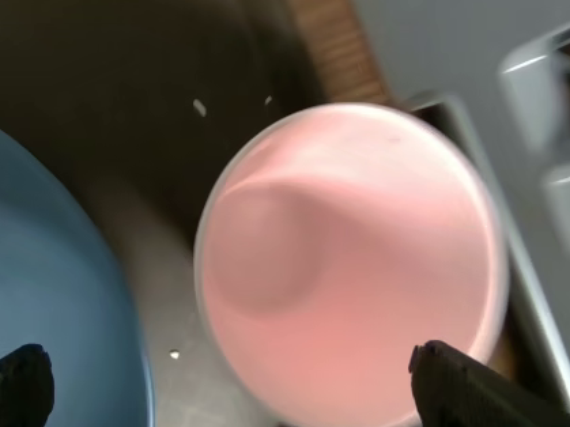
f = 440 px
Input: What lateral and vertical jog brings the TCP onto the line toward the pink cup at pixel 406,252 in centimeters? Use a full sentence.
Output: The horizontal and vertical correction to target the pink cup at pixel 406,252 is 5.1 cm right and 0.7 cm up.
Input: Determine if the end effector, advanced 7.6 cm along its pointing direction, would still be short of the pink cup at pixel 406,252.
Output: no
